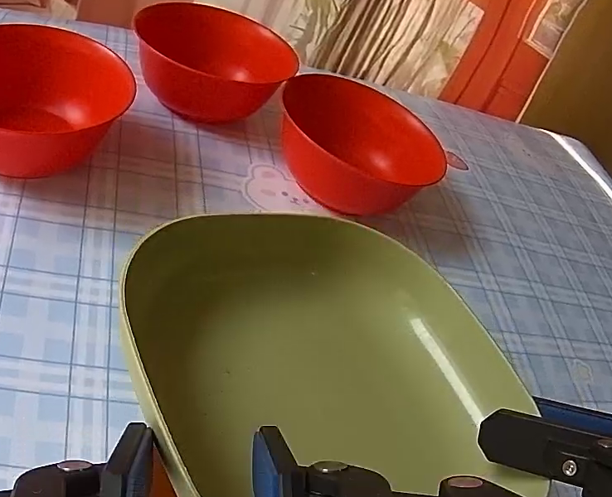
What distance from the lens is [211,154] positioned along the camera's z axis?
0.361 meters

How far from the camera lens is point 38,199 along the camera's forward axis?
28.3cm

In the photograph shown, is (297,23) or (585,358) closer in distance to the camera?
(585,358)

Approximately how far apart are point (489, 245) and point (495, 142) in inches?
6.76

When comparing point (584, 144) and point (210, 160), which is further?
point (584, 144)

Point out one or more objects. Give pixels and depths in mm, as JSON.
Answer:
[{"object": "dish", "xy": [312, 346], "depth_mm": 221}]

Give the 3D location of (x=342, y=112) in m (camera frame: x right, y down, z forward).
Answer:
(0.025, -0.088, 0.398)

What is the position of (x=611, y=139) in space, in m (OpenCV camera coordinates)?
(0.394, -0.141, 0.715)

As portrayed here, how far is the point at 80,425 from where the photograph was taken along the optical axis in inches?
8.39

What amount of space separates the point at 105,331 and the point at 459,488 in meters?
0.188

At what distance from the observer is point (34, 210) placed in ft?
0.908

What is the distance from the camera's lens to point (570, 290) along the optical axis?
42.1cm

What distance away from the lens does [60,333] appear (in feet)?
0.780

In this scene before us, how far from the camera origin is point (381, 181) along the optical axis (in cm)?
33.4

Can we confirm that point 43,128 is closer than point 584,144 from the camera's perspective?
Yes

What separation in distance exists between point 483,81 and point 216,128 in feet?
1.131

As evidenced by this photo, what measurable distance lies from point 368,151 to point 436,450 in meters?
0.235

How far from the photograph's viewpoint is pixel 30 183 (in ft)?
0.945
